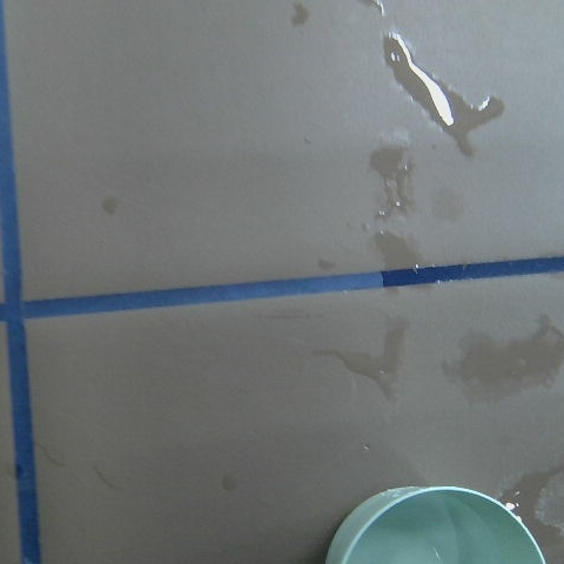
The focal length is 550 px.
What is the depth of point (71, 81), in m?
0.310
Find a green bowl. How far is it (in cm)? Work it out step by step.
Position in the image: (405, 525)
Opposite edges: (342, 525), (522, 525)
Apparent span = 522 - 342 = 180 px
True span: about 9.6 cm
Depth = focal length * true span / apparent span = 550 * 9.6 / 180 = 29.3 cm
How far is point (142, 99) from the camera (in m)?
0.316
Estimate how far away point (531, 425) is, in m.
0.333
